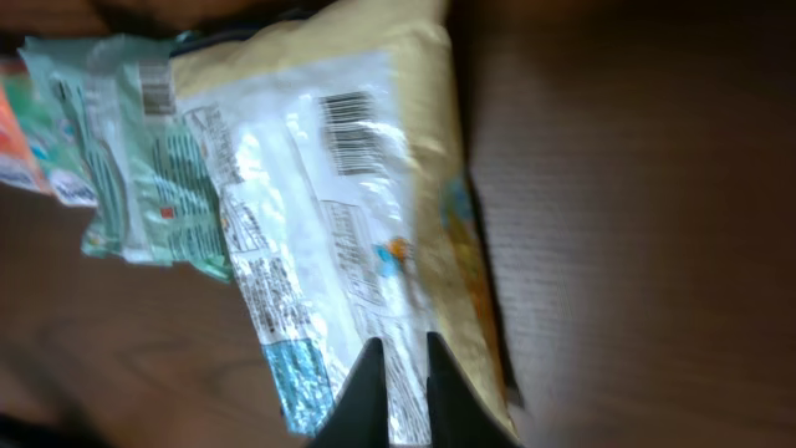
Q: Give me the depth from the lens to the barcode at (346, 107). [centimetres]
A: Its depth is about 13.2 centimetres.
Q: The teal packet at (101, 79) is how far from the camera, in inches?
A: Estimated at 6.7 inches.
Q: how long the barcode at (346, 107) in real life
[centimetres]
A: 2.6 centimetres or so.
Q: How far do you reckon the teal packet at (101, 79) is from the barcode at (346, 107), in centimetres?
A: The distance is about 11.7 centimetres.
